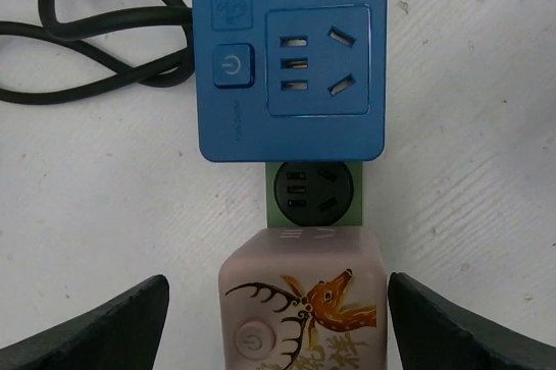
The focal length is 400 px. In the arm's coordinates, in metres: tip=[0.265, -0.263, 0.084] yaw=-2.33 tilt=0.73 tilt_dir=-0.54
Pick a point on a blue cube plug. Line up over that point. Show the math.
Blue cube plug: at (289, 37)
Spot straight below the gripper: (279, 278)
Offset right in the image ≈ 0.006 m
Offset up in the image ≈ 0.080 m
Image right, in the arm's axes = (cos(yaw), sin(yaw)) = (cos(-2.33), sin(-2.33)) = (-0.688, -0.725)
Image up, in the arm's axes = (-sin(yaw), cos(yaw)) = (0.725, -0.688)
Move = offset right · image right + offset up · image up = 0.006 · (-0.688, -0.725) + 0.080 · (0.725, -0.688) = (0.054, -0.059) m
Goal = tip + move = (0.265, -0.263) + (0.054, -0.059) = (0.319, -0.322) m
Length of the move = √(0.054² + (-0.059)²) = 0.080 m
Lined up before the move (within 0.02 m)? 0.080 ≥ 0.02, so no
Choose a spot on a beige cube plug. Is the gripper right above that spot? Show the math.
Beige cube plug: at (302, 291)
Spot straight below the gripper: (279, 278)
Offset right in the image ≈ 0.011 m
Offset up in the image ≈ 0.001 m
Image right, in the arm's axes = (cos(yaw), sin(yaw)) = (cos(-2.33), sin(-2.33)) = (-0.688, -0.725)
Image up, in the arm's axes = (-sin(yaw), cos(yaw)) = (0.725, -0.688)
Move = offset right · image right + offset up · image up = 0.011 · (-0.688, -0.725) + 0.001 · (0.725, -0.688) = (-0.007, -0.009) m
Goal = tip + move = (0.265, -0.263) + (-0.007, -0.009) = (0.258, -0.272) m
Length of the move = √((-0.007)² + (-0.009)²) = 0.011 m
Lined up (within 0.02 m)? 0.011 < 0.02, so yes
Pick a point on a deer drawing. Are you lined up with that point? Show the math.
Deer drawing: at (322, 306)
Spot straight below the gripper: (279, 278)
Offset right in the image ≈ 0.018 m
Offset up in the image ≈ -0.003 m
Image right, in the arm's axes = (cos(yaw), sin(yaw)) = (cos(-2.33), sin(-2.33)) = (-0.688, -0.725)
Image up, in the arm's axes = (-sin(yaw), cos(yaw)) = (0.725, -0.688)
Move = offset right · image right + offset up · image up = 0.018 · (-0.688, -0.725) + (-0.003) · (0.725, -0.688) = (-0.015, -0.011) m
Goal = tip + move = (0.265, -0.263) + (-0.015, -0.011) = (0.250, -0.274) m
Length of the move = √((-0.015)² + (-0.011)²) = 0.019 m
Lined up (within 0.02 m)? 0.019 < 0.02, so yes
